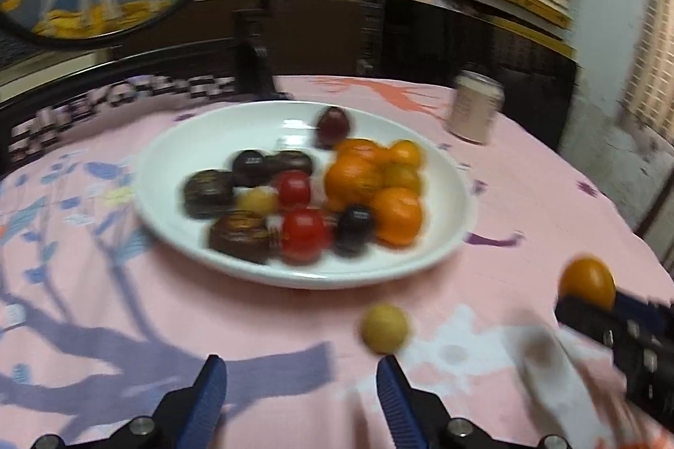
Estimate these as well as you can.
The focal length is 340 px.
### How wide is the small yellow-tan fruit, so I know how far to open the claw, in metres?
0.026

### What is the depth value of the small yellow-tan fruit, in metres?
0.159

